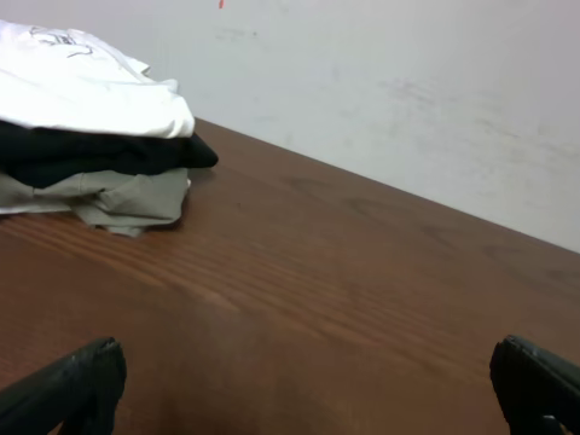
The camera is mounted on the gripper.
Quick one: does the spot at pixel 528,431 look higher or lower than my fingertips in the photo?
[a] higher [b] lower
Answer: [b]
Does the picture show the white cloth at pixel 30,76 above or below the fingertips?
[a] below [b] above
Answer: [b]
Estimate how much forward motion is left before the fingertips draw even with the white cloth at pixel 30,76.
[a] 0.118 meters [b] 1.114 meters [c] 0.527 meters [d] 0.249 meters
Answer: [d]
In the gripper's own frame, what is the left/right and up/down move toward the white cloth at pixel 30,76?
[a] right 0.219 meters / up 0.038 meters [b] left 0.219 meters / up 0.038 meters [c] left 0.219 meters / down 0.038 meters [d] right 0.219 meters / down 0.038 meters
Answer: [b]
